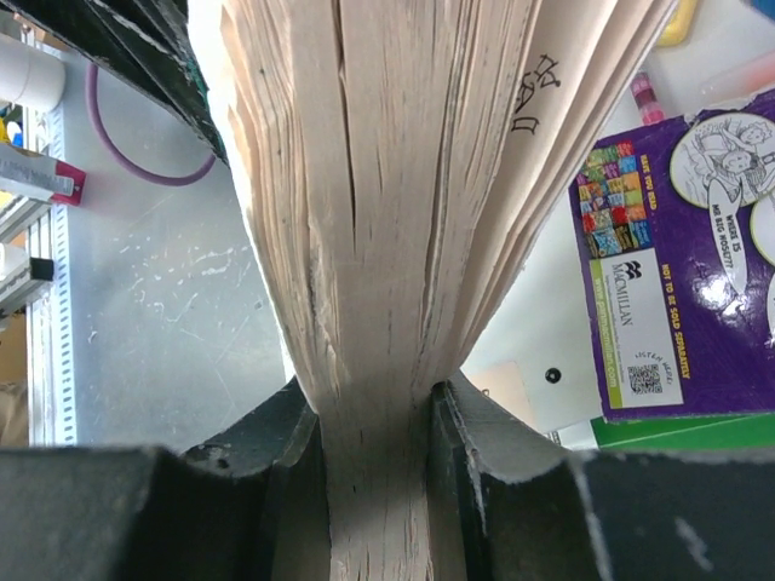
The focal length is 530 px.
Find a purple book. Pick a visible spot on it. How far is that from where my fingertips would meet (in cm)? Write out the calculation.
Where the fingertips would meet: at (381, 351), depth ≈ 15.0 cm
Purple book: at (738, 205), depth ≈ 21.4 cm
Ahead = object depth − fingertip depth = 21.4 − 15.0 = 6.4 cm
Right of the fingertips ≈ 14.6 cm
Down from the fingertips ≈ -5.3 cm
Straight-line distance = √(ahead² + right² + down²) = √(6.4² + 14.6² + (-5.3)²) = 16.8 cm
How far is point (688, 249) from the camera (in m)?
0.221
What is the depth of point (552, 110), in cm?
7.4
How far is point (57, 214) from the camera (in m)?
0.669
